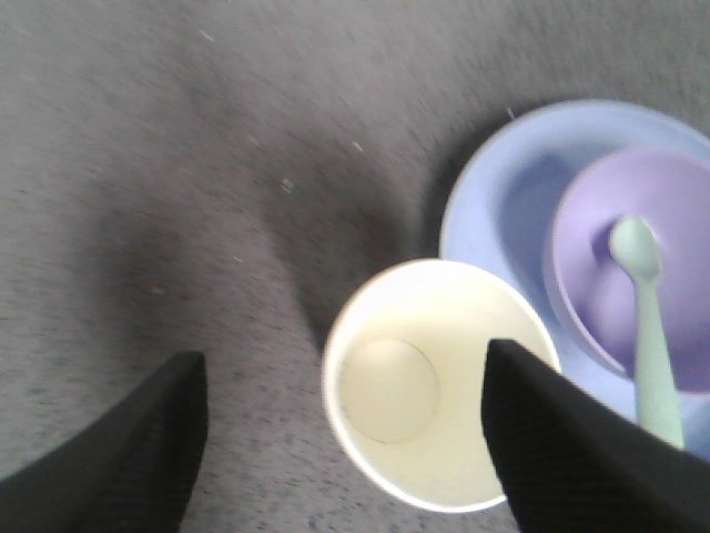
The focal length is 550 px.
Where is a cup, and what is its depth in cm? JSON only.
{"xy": [440, 383], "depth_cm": 31.5}
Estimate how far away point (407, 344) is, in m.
0.32
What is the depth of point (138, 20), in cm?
37.7
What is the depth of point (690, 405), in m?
0.33
